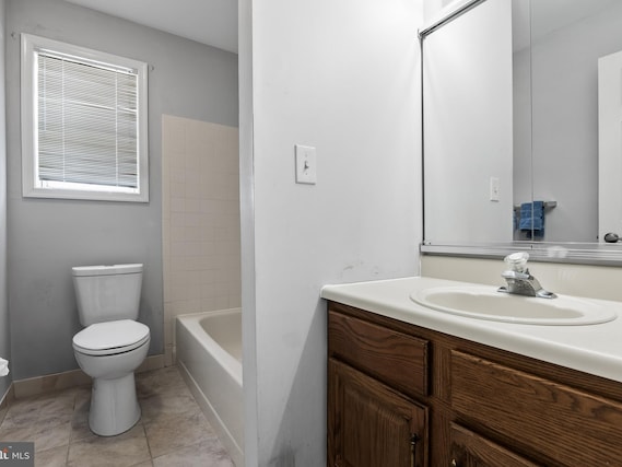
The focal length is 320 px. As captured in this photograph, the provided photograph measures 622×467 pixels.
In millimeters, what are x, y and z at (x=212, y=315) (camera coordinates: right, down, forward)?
(-755, 629, 2484)

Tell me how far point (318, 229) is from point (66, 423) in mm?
1788

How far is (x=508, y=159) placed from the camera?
117 cm

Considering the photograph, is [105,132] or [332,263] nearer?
[332,263]

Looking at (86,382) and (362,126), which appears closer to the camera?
(362,126)

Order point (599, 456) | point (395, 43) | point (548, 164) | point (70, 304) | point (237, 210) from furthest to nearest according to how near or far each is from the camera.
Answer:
point (237, 210), point (70, 304), point (395, 43), point (548, 164), point (599, 456)

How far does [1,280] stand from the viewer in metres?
1.80

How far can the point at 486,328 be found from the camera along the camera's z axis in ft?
2.08

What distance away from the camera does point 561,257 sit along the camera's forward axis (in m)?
0.99

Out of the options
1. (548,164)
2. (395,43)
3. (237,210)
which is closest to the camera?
(548,164)

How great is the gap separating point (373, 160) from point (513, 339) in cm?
80

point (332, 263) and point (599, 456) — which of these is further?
point (332, 263)

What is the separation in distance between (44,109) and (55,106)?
7 centimetres

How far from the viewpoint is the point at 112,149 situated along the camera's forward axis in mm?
2265

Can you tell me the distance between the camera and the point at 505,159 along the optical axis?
46.5 inches

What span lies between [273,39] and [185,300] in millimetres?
2042

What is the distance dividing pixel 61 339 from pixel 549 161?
276 centimetres

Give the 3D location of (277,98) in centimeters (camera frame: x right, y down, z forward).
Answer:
(-11, -42, 101)

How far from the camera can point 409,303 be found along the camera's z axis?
857mm

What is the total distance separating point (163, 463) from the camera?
4.71 ft

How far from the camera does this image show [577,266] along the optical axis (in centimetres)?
95

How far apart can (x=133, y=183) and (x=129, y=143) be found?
0.93 feet

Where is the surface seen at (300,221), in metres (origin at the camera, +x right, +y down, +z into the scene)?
(-0.04, -0.04, 1.06)
